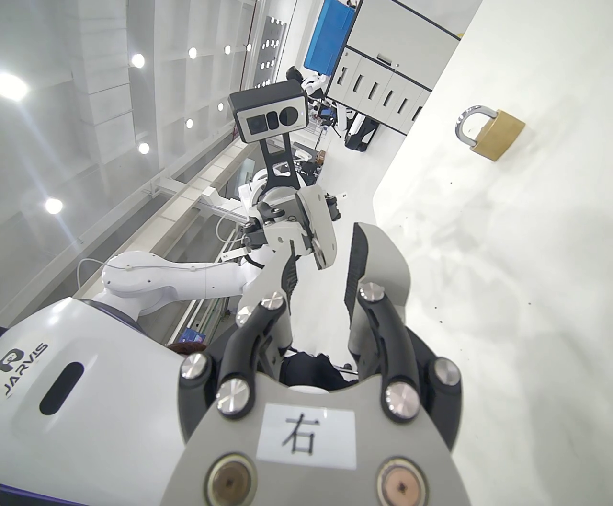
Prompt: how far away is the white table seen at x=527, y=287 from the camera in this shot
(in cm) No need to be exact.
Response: 17

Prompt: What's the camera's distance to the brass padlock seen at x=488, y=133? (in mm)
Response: 225

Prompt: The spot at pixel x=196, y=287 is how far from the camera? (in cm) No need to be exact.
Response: 52

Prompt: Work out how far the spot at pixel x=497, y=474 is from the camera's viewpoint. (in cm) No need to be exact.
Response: 14

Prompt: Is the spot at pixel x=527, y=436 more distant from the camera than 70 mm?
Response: Yes

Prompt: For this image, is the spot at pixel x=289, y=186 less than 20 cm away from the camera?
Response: No

